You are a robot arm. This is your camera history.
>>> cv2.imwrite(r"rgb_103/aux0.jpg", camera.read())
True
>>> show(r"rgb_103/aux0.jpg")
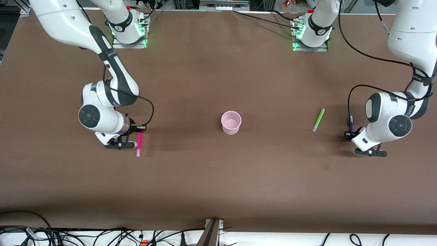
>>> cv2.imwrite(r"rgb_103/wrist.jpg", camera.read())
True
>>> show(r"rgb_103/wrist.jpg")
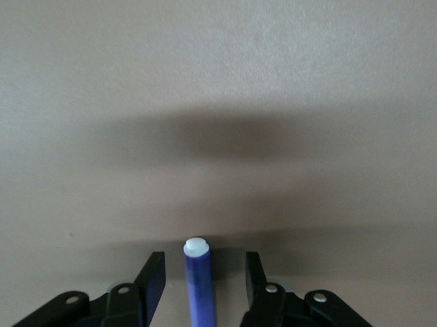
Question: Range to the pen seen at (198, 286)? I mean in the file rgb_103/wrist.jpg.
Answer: 16.0 cm.

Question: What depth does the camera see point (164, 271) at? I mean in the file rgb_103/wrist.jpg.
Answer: 16.2 cm.

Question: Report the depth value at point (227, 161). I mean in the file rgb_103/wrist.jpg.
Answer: 14.6 cm.

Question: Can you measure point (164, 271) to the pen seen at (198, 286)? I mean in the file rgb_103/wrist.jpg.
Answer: 2.3 cm.

